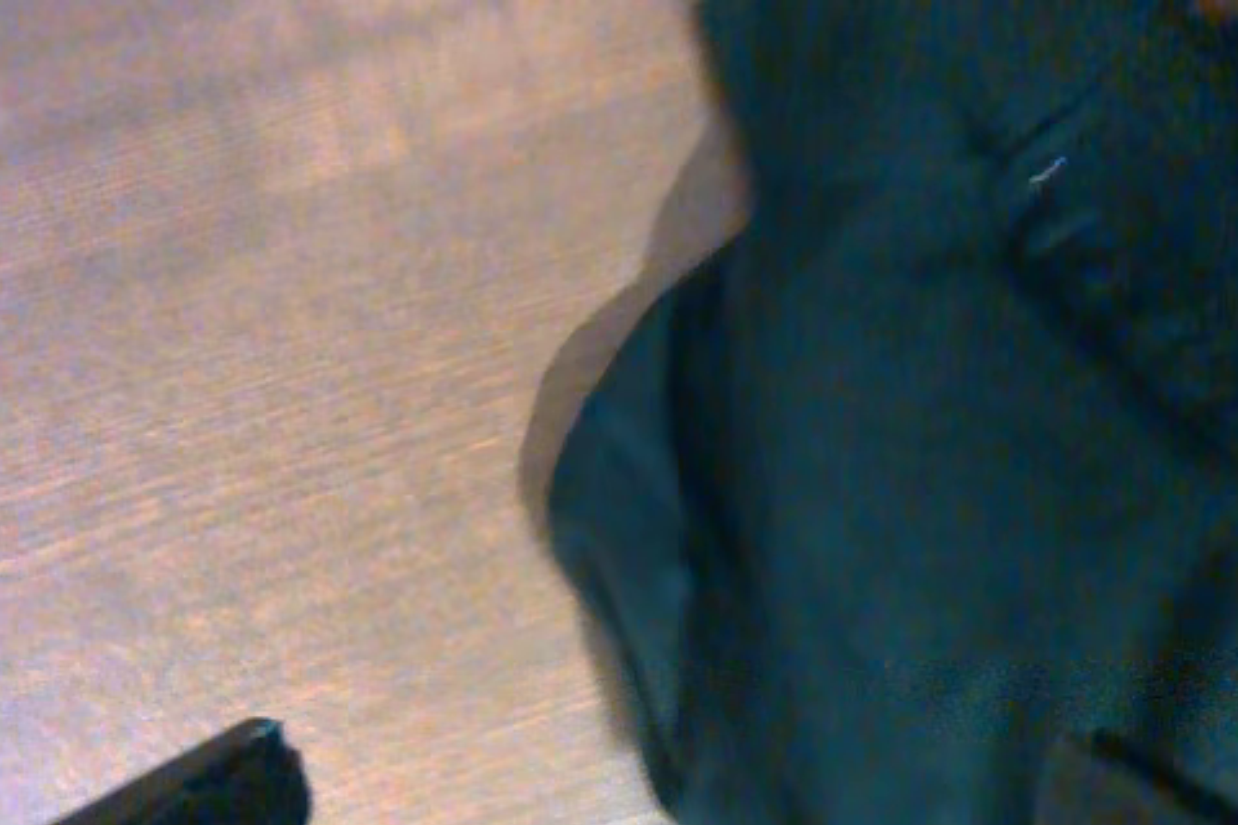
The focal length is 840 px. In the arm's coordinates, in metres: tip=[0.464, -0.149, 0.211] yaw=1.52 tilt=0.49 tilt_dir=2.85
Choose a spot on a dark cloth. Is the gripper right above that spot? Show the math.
Dark cloth: at (1002, 493)
Going straight down, the gripper lands at: (600, 586)
Error right in the image: about 0.117 m
Error up in the image: about 0.033 m
Image right, in the arm's axes = (cos(yaw), sin(yaw)) = (cos(1.52), sin(1.52)) = (0.051, 0.999)
Image up, in the arm's axes = (-sin(yaw), cos(yaw)) = (-0.999, 0.051)
Move = error right * image right + error up * image up = 0.117 * (0.051, 0.999) + 0.033 * (-0.999, 0.051) = (-0.027, 0.119) m
Target = tip + move = (0.464, -0.149) + (-0.027, 0.119) = (0.437, -0.030) m
Distance to move = sqrt((-0.027)^2 + 0.119^2) = 0.122 m
Lined up (within 0.02 m)? 0.122 >= 0.02, so no
